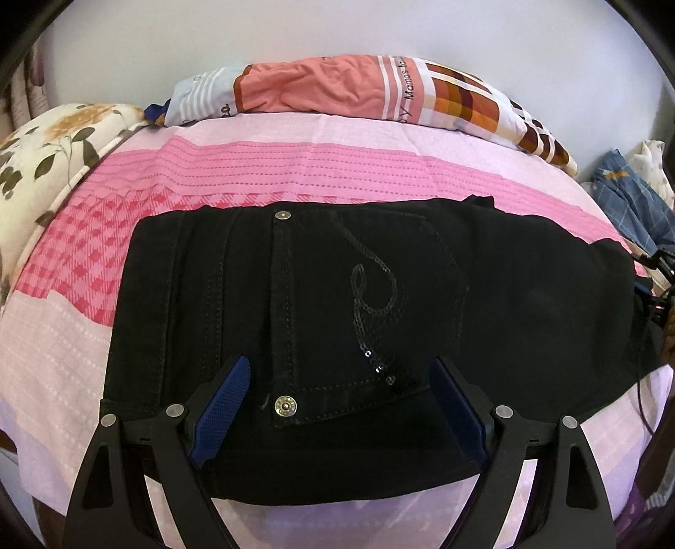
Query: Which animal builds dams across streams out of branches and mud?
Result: The beaver
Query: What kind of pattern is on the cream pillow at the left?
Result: Flowers and leaves
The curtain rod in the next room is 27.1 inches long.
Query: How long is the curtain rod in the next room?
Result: 27.1 inches
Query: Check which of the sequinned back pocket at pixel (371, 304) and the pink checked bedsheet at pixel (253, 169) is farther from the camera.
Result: the pink checked bedsheet
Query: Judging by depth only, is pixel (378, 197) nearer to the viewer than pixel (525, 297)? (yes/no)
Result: no
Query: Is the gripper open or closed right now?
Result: The gripper is open, with its two fingers wide apart.
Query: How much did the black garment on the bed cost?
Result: The photo can't tell me what it cost.
